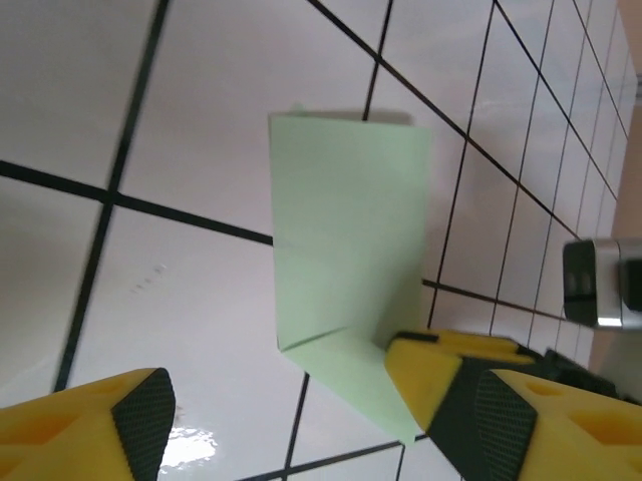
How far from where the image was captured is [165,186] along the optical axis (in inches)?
5.06

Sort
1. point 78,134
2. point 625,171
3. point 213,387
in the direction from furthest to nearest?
point 625,171 > point 213,387 > point 78,134

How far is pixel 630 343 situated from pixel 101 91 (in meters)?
0.23

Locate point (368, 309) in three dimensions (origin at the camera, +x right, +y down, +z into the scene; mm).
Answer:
(26, 35, 208)

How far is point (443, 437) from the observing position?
0.16 m

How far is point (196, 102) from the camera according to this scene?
0.434ft

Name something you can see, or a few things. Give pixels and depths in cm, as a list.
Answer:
- sheet (346, 230): 19.0 cm

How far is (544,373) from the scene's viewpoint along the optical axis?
0.510ft

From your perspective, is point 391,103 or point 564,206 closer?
point 391,103

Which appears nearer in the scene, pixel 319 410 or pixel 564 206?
pixel 319 410

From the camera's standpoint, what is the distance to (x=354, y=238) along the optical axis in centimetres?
19.5

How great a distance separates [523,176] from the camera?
337 mm

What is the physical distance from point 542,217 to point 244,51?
0.34 m

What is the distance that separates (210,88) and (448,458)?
6.63 inches

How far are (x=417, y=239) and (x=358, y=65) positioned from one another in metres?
0.10

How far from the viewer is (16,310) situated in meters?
0.10

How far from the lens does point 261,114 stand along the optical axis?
0.15 metres

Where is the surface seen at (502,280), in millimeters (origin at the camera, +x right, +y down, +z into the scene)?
(152, 31, 328)
